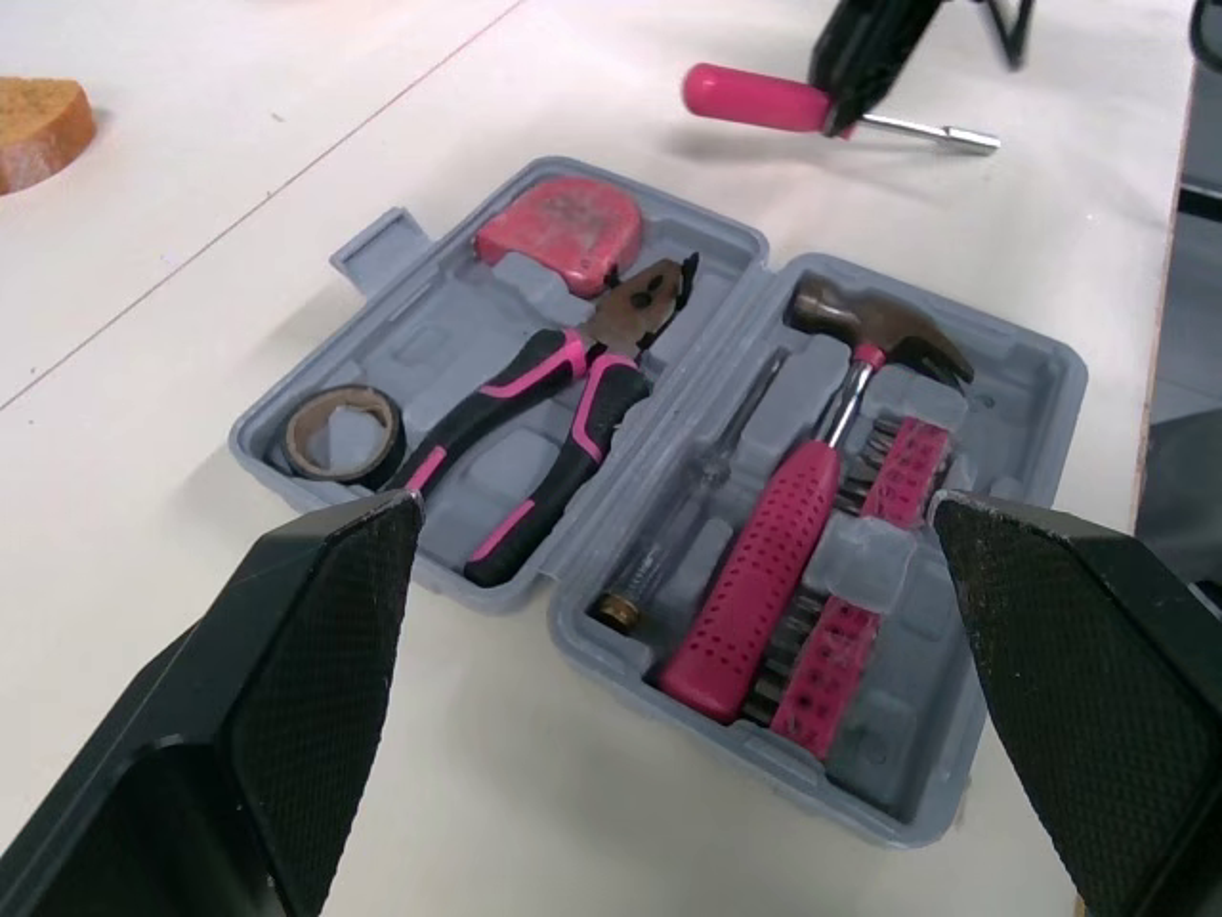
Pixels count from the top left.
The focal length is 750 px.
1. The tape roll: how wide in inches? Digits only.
1.7
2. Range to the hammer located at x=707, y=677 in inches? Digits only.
8.2
